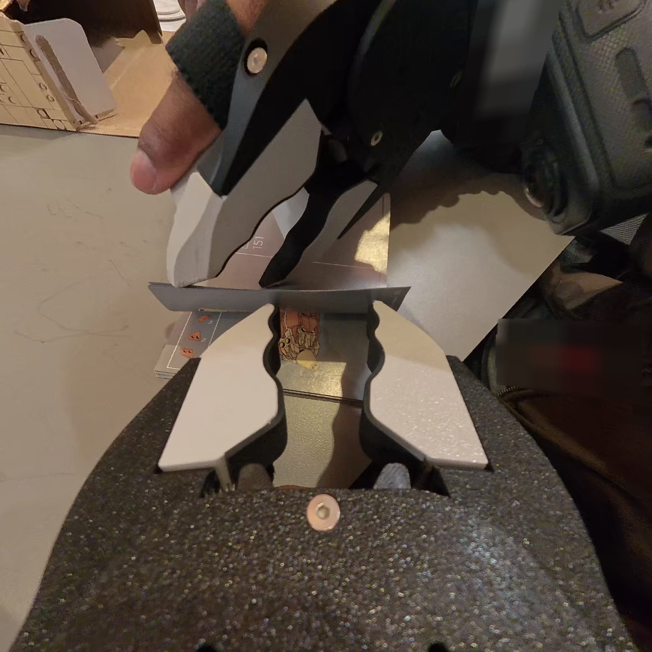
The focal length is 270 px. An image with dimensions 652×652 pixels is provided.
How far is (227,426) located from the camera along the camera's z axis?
0.228 feet

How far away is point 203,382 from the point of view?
0.082 m

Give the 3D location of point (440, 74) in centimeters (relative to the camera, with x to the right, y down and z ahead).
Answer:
(4.4, -9.6, 10.4)

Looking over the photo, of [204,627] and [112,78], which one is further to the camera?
[112,78]

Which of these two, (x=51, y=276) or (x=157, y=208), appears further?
(x=157, y=208)

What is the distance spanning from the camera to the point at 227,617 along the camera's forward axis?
39 millimetres

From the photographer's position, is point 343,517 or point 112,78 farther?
point 112,78

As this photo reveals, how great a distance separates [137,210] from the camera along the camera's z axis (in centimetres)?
21.5

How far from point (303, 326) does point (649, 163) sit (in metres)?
0.145

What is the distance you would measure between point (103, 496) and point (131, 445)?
11 mm

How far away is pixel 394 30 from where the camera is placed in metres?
0.078

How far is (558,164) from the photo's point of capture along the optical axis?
75mm

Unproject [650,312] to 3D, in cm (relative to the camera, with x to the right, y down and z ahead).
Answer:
(25.8, -1.1, 21.8)

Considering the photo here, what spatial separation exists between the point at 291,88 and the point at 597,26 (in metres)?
0.076

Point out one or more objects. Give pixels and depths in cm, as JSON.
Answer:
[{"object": "pale table", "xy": [70, 282], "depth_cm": 17.7}, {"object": "dark bag", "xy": [582, 441], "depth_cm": 21.4}, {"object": "cardboard box", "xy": [35, 70], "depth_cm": 21.7}, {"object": "grey building-instruction booklet", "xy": [310, 381], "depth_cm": 15.9}]

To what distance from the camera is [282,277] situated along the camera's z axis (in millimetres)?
176

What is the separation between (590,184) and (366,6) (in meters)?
0.075

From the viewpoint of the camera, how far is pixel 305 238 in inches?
6.25
